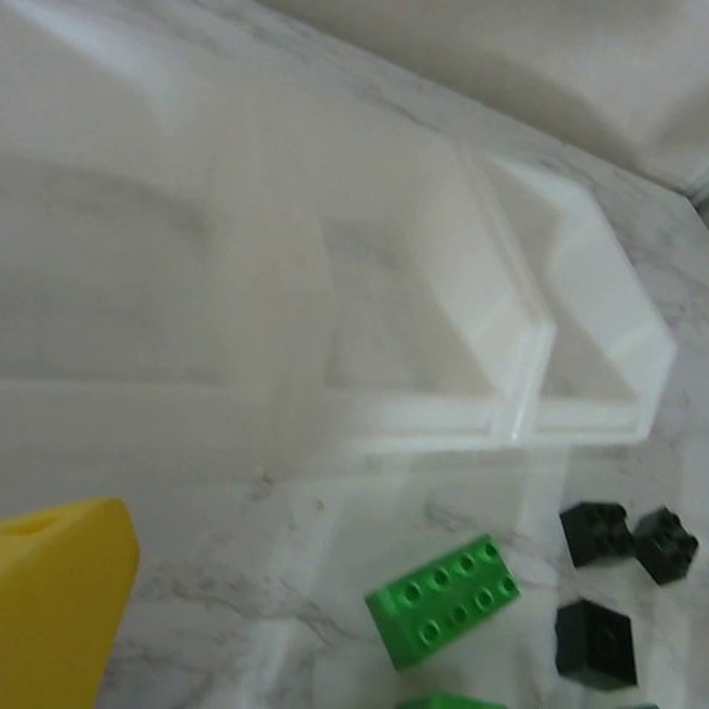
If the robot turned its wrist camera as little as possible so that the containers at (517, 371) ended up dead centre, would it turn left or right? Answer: right
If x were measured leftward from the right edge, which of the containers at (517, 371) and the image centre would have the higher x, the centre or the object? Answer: the centre
